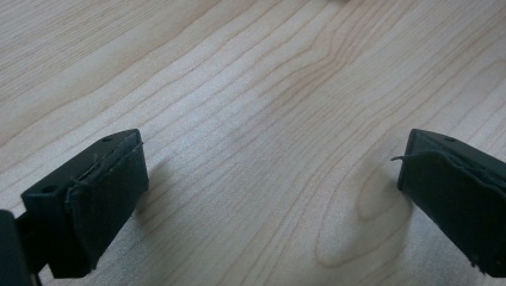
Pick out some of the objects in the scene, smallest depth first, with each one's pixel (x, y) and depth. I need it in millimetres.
- dark object: [72, 216], 62 mm
- dark object: [461, 187], 69 mm

